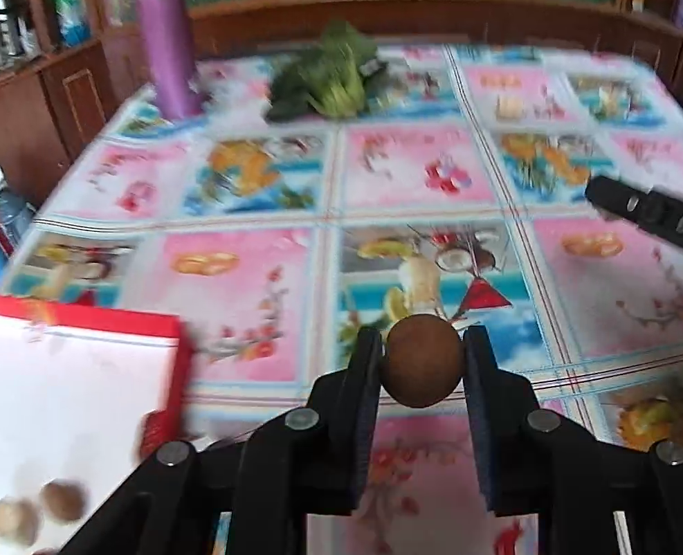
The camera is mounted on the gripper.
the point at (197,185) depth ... 37.2cm.
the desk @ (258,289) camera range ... 28.3cm.
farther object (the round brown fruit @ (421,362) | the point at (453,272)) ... The point at (453,272).
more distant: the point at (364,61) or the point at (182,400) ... The point at (364,61).
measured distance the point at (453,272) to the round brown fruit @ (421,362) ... 17.9cm.
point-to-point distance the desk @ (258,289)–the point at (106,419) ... 13.4cm.
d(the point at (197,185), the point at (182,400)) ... 21.5cm.
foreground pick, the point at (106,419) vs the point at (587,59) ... The point at (106,419).
